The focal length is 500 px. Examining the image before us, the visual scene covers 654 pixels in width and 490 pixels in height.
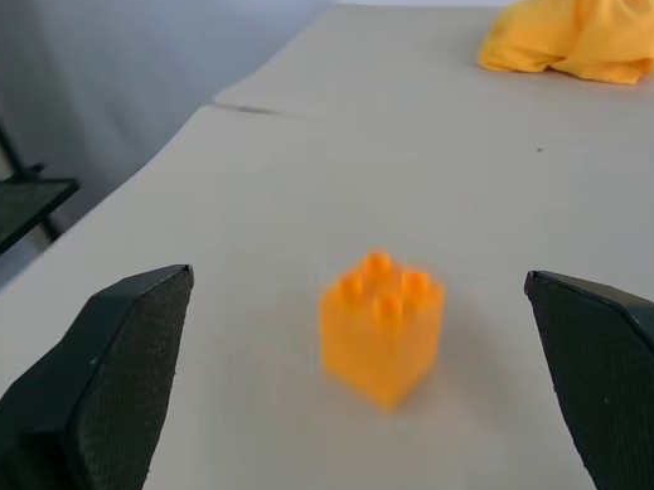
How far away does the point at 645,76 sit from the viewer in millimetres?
463

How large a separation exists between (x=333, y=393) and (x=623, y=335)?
123 mm

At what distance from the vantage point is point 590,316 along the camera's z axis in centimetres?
8.0

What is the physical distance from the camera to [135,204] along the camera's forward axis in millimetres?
311

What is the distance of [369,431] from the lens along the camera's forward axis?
6.57 inches

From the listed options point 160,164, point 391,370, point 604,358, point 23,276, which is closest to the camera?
point 604,358

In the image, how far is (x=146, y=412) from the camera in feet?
0.248

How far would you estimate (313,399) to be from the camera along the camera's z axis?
0.178 m

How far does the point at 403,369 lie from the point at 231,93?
36.8cm

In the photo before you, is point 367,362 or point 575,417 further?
point 367,362

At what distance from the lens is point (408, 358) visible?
18.0cm

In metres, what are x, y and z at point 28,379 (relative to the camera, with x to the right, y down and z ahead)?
(-0.038, 0.017, 0.062)

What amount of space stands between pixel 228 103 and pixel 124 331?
411 millimetres

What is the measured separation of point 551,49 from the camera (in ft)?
1.518

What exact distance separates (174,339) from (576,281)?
76 mm

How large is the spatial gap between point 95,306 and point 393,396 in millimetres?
126

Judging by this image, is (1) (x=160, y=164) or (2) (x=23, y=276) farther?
(1) (x=160, y=164)

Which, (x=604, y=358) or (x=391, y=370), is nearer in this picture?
(x=604, y=358)

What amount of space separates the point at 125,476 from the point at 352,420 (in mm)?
113

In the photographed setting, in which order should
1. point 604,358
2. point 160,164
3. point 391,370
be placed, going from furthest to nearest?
point 160,164, point 391,370, point 604,358

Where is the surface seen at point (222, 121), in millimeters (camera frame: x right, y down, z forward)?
(-87, -103, 417)

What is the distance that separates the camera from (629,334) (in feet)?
0.232

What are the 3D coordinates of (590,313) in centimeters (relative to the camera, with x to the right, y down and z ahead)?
(4.3, 1.1, 8.0)
